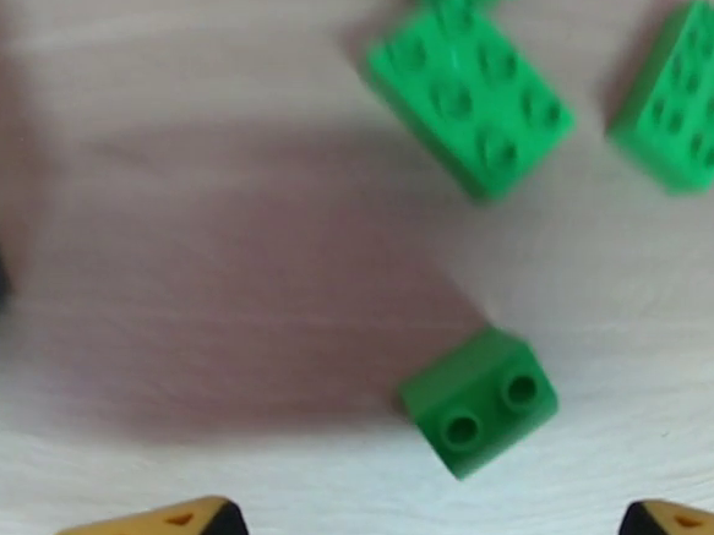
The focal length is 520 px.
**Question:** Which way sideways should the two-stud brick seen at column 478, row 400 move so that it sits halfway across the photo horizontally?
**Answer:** Left

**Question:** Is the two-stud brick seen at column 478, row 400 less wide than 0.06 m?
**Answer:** Yep

